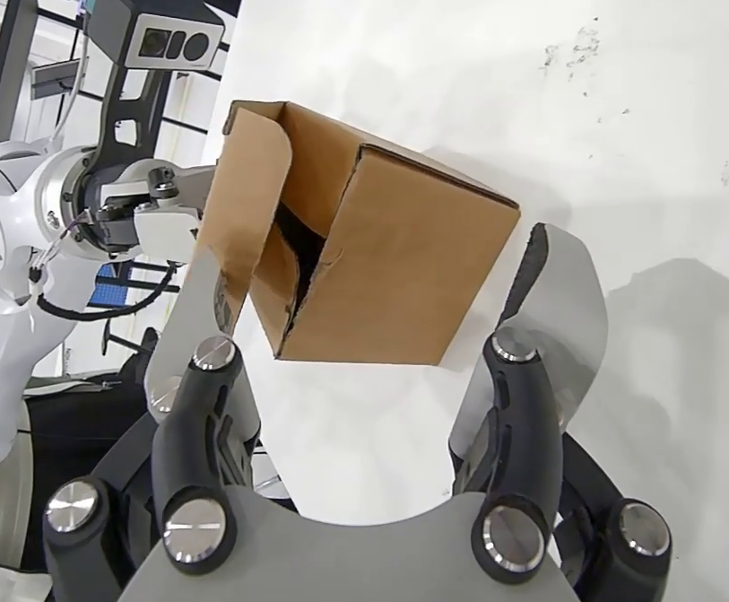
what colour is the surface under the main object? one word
White
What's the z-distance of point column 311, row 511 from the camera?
Maybe 280 mm.
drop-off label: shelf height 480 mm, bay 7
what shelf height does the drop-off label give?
480 mm
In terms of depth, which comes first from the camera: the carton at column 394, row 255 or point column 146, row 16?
The carton at column 394, row 255 is the nearer one.
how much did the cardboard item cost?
Can't tell its price from the photo.
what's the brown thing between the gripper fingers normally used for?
It's normally used for packing, storing or shipping items.
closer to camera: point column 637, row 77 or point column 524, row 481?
Point column 524, row 481.
